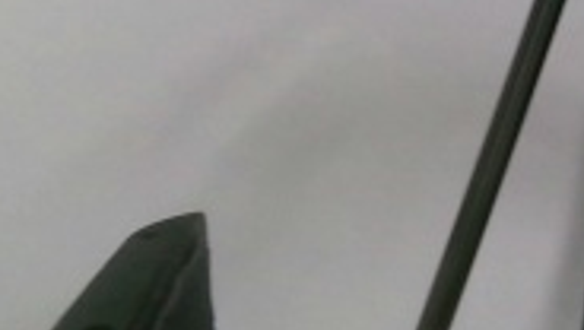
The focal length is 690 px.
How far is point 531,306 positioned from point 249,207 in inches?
4.38

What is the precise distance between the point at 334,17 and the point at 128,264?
0.351 metres

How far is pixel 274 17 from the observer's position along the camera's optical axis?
412 millimetres

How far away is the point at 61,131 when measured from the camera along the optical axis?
0.300 meters

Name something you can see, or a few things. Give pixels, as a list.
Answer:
- brush (503, 138)

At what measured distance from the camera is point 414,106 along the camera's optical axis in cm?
34.2

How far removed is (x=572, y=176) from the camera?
0.305m

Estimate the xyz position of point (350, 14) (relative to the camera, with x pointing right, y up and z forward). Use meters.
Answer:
(0.036, 0.091, 0.426)

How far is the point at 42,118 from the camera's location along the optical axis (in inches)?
12.07

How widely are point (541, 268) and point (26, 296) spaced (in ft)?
0.594

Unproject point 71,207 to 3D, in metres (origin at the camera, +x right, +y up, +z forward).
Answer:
(-0.081, -0.016, 0.260)

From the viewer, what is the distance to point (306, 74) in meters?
0.360

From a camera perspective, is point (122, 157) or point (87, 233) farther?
point (122, 157)

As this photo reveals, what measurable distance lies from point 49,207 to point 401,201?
0.136 meters

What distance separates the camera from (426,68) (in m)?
0.376

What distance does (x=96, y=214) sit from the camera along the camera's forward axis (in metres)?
0.259

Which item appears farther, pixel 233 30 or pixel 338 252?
pixel 233 30

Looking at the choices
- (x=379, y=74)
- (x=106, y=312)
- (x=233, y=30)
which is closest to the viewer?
(x=106, y=312)
